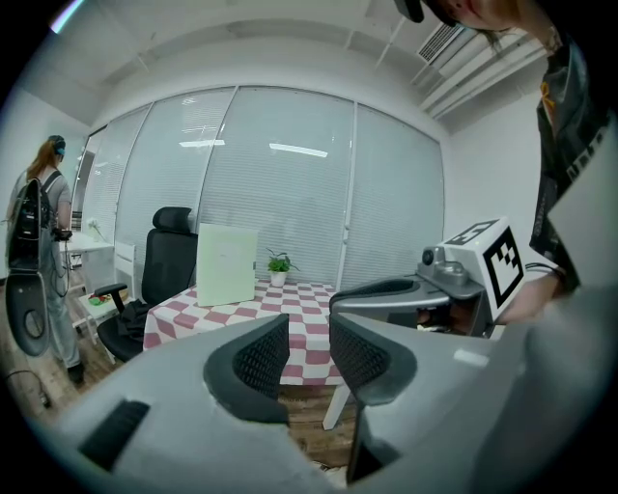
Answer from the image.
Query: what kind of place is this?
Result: an office-like room
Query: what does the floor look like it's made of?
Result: it looks like wood or a wood-style laminate.
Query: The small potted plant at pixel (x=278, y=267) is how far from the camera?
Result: 86.5 centimeters.
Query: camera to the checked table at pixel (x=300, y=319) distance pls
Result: 52.6 centimeters.
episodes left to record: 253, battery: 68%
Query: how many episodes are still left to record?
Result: there are 253 episodes left to record.
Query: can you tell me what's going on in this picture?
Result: a gripper is held out toward a table with a checked cloth, a pale green box-like object and a potted plant on it, with a person nearby on the right and another standing off to the left.
